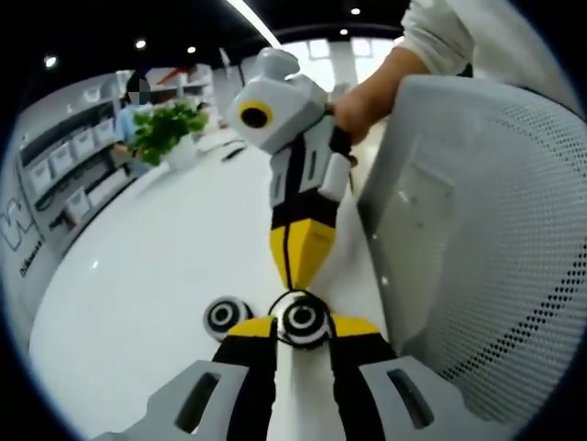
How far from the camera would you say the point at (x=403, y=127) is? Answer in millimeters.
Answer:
about 187 millimeters
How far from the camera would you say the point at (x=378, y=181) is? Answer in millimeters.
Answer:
about 242 millimeters
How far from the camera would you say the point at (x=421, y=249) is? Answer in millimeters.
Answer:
about 160 millimeters
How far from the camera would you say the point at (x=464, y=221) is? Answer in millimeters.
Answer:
about 115 millimeters
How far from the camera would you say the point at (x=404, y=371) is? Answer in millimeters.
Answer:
about 46 millimeters
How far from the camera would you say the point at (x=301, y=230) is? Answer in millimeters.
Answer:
about 126 millimeters
